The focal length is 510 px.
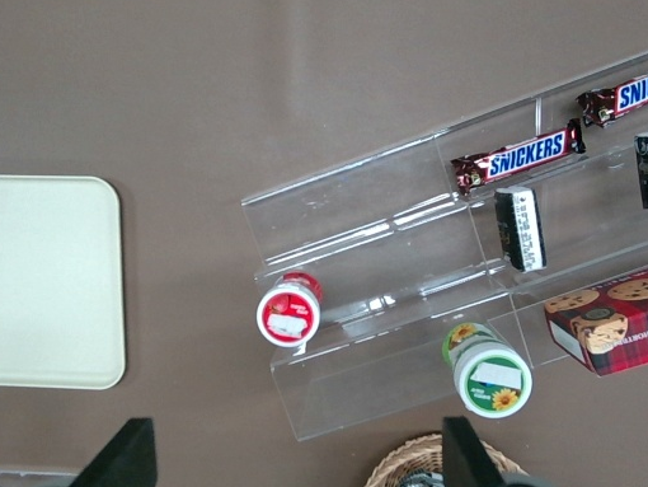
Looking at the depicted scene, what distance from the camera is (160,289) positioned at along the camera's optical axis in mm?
604

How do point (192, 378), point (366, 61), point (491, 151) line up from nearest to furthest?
1. point (491, 151)
2. point (366, 61)
3. point (192, 378)

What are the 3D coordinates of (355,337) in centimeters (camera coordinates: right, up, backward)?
(3.3, -9.9, -52.7)

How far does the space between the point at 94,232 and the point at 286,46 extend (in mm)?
309

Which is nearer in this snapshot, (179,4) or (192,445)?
(179,4)

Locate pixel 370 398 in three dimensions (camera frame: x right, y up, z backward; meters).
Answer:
(0.046, -0.155, -0.499)

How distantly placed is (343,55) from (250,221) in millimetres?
211

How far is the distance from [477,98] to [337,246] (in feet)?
0.728

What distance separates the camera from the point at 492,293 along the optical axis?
487 millimetres

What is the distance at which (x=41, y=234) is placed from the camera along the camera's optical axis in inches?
24.07

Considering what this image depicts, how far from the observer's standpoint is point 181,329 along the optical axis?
60.8 centimetres

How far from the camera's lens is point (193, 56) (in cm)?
56.8

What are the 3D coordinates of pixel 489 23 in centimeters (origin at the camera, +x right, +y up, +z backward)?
(17.6, 23.4, -53.8)

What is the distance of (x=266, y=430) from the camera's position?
0.615 m

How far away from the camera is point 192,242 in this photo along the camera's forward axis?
594mm

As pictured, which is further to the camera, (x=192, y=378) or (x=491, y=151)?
(x=192, y=378)

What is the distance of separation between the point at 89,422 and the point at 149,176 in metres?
0.319

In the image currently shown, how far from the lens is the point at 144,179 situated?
1.939ft

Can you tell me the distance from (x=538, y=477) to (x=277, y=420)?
314 millimetres

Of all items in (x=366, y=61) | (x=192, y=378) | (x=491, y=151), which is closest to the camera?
(x=491, y=151)

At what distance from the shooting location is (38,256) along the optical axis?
0.616 metres

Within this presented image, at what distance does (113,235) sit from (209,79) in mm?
213

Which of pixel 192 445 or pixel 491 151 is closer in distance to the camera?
pixel 491 151
